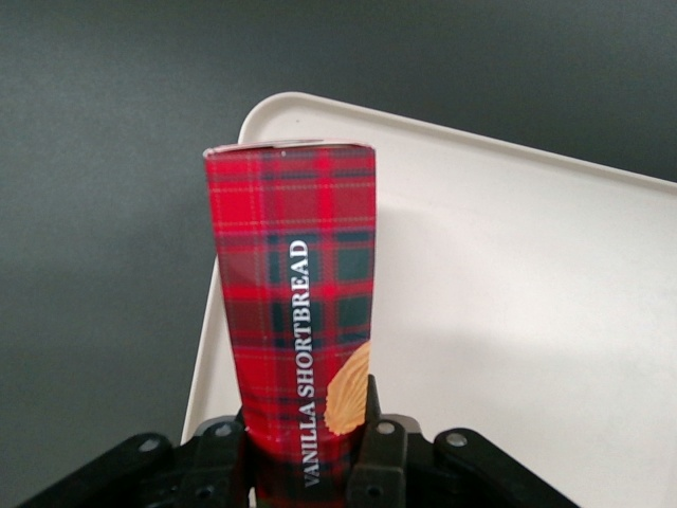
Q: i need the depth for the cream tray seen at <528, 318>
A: 0.288 metres
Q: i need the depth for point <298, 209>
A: 0.094 metres
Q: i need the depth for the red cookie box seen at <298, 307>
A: 0.099 metres
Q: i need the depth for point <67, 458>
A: 0.259 metres
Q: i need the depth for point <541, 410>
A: 0.291 metres
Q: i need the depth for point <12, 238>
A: 0.252 metres
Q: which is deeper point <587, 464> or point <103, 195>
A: Point <587, 464>
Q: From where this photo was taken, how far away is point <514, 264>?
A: 0.286 metres
